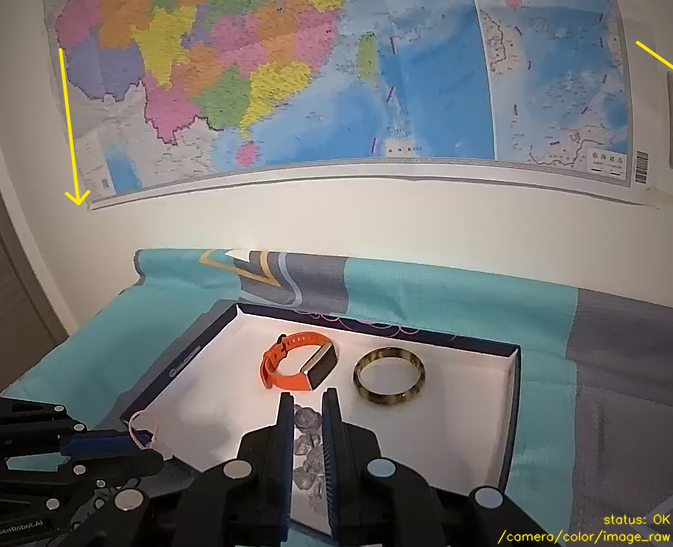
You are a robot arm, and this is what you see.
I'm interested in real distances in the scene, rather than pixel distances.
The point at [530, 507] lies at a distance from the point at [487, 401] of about 10 cm.
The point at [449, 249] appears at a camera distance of 34 cm.
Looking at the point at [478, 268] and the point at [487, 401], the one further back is the point at [478, 268].
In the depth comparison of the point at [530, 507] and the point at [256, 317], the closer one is the point at [530, 507].
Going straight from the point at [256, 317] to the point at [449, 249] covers 22 cm.
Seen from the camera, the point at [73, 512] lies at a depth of 10 cm.
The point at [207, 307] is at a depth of 45 cm.
